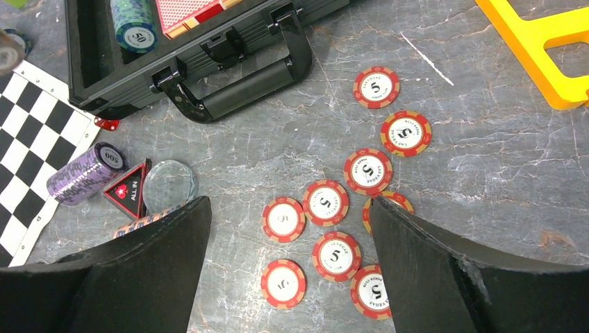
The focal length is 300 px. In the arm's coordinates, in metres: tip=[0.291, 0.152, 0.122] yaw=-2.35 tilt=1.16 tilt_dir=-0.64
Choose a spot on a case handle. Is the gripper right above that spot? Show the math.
Case handle: at (283, 73)
Going straight down, the gripper lands at: (329, 218)
Error right in the image ≈ -0.035 m
Error up in the image ≈ 0.130 m
Image right, in the arm's axes = (cos(yaw), sin(yaw)) = (cos(-2.35), sin(-2.35)) = (-0.703, -0.711)
Image up, in the arm's axes = (-sin(yaw), cos(yaw)) = (0.711, -0.703)
Move = error right · image right + error up · image up = -0.035 · (-0.703, -0.711) + 0.130 · (0.711, -0.703) = (0.117, -0.067) m
Target = tip + move = (0.291, 0.152) + (0.117, -0.067) = (0.408, 0.085) m
Distance to move = √(0.117² + (-0.067)²) = 0.135 m
Lined up (within 0.02 m)? 0.135 ≥ 0.02, so no
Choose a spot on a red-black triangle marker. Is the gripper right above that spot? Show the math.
Red-black triangle marker: at (123, 192)
Going straight down, the gripper lands at: (329, 218)
Error right in the image ≈ -0.219 m
Error up in the image ≈ 0.031 m
Image right, in the arm's axes = (cos(yaw), sin(yaw)) = (cos(-2.35), sin(-2.35)) = (-0.703, -0.711)
Image up, in the arm's axes = (-sin(yaw), cos(yaw)) = (0.711, -0.703)
Move = error right · image right + error up · image up = -0.219 · (-0.703, -0.711) + 0.031 · (0.711, -0.703) = (0.176, 0.134) m
Target = tip + move = (0.291, 0.152) + (0.176, 0.134) = (0.467, 0.286) m
Distance to move = √(0.176² + 0.134²) = 0.221 m
Lined up (within 0.02 m)? 0.221 ≥ 0.02, so no
